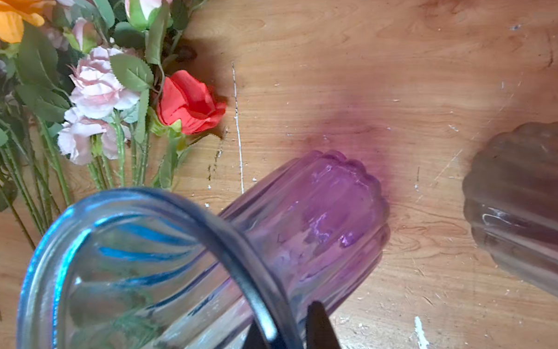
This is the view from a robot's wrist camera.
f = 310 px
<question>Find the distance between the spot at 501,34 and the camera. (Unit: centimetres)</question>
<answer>23.3</answer>
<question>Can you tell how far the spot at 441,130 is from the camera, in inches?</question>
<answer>10.0</answer>
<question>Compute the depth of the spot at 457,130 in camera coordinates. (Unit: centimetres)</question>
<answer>24.9</answer>
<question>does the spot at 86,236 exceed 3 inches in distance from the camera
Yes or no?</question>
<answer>Yes.</answer>
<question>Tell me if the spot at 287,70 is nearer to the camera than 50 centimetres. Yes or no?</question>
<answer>Yes.</answer>
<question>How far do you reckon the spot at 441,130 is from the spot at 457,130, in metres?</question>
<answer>0.012</answer>
